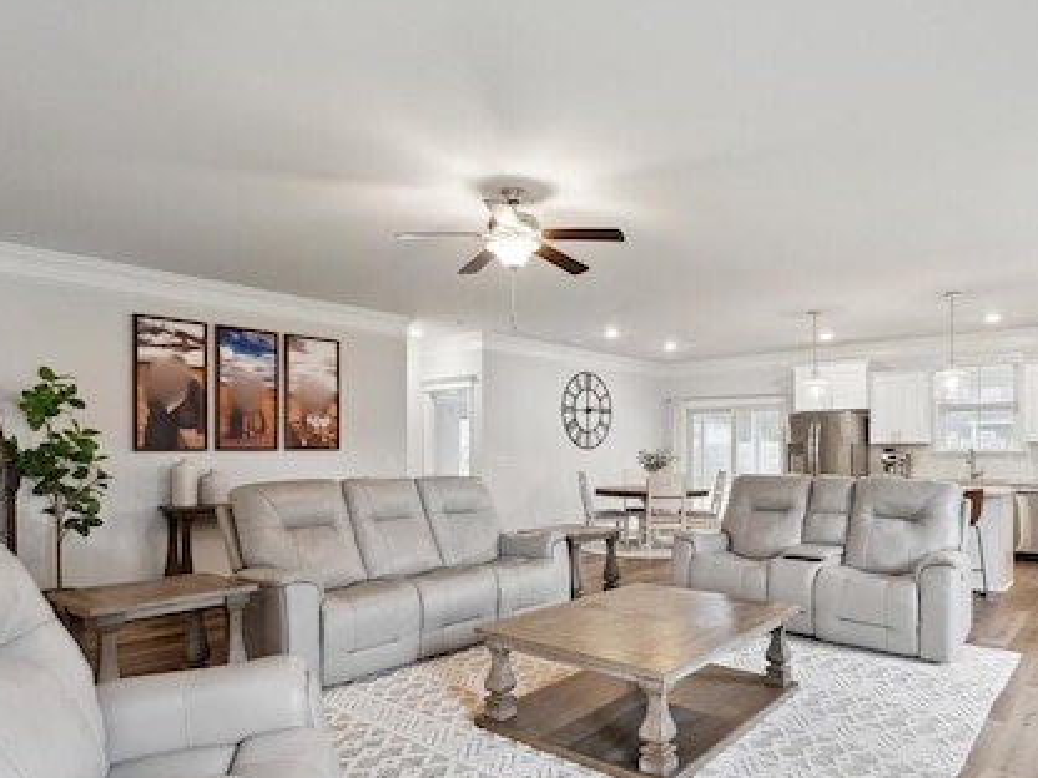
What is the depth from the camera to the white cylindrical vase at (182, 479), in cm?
526.6
